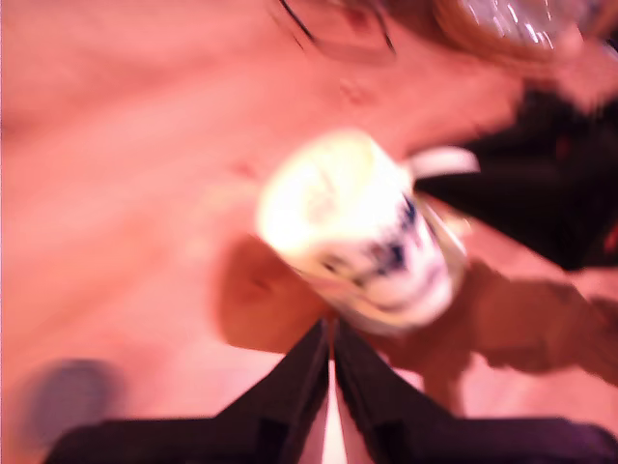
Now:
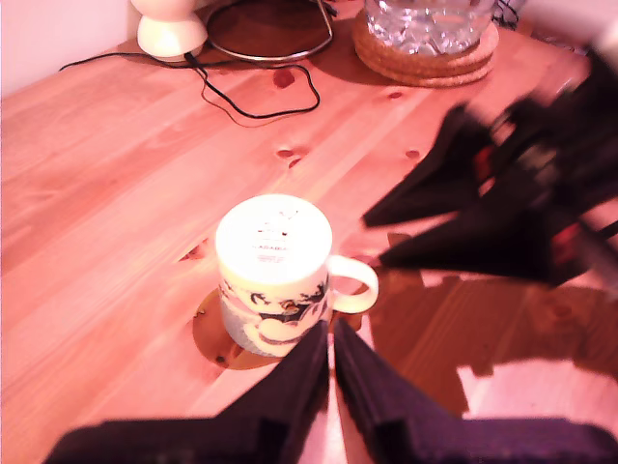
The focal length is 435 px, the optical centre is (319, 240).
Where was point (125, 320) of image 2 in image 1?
[164, 222]
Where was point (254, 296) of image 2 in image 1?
hidden
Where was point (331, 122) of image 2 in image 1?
[400, 73]
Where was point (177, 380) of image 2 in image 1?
[217, 299]
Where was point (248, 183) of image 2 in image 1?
[309, 112]
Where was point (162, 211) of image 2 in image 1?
[214, 117]
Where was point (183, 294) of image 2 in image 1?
[231, 210]
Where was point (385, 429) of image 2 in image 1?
on the gripper
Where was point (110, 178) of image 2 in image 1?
[159, 67]
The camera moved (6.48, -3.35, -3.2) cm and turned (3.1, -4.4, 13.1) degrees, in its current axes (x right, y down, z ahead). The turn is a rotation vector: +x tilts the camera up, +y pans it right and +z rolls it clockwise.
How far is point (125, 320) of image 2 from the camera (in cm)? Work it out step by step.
In image 1: (164, 222)
Lens distortion: small
Without the rotation = (164, 222) rotated by (-3.1, 4.4, -13.1) degrees = (203, 277)
Disparity in x = 203 − 125 = 78 px
Pixels from centre = 203 − 319 = -116 px
Depth = (focal length × move right − pixels from centre × move ahead) / disparity = (435 × 6.48 − (-116) × (-3.2)) / 78 = (2818.8 − 371.2) / 78 = 2447.6 / 78 = 31.4 cm
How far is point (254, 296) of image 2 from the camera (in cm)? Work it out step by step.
In image 1: hidden, so can't triangulate
Depth by eye ≈ 25.2 cm
